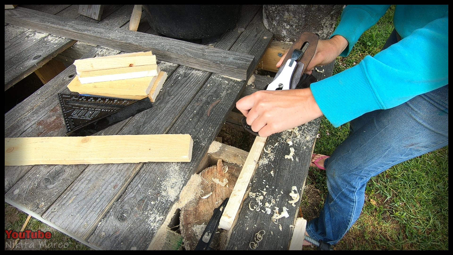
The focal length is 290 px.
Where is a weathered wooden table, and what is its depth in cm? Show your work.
Location: (127, 184)
Endpoints: (6, 196), (330, 66)
Size in the image = √((330 − 6)² + (196 − 66)²) = 349 px
True size ≈ 74.8 cm
Depth = focal length × true size ÷ size in the image = 290 × 74.8 ÷ 349 = 62.2 cm
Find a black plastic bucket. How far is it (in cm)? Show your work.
Location: (192, 19)
Endpoints: (147, 19), (238, 19)
Size in the image = 238 − 147 = 91 px
True size ≈ 27.1 cm
Depth = focal length × true size ÷ size in the image = 290 × 27.1 ÷ 91 = 86.4 cm
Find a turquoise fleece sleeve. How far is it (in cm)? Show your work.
Location: (388, 75)
Endpoints: (321, 110), (446, 46)
Size in the image = √((446 − 321)² + (110 − 46)²) = 140 px
True size ≈ 22.9 cm
Depth = focal length × true size ÷ size in the image = 290 × 22.9 ÷ 140 = 47.4 cm
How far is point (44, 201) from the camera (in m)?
0.58
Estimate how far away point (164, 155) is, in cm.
61.3
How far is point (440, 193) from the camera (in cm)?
93.9
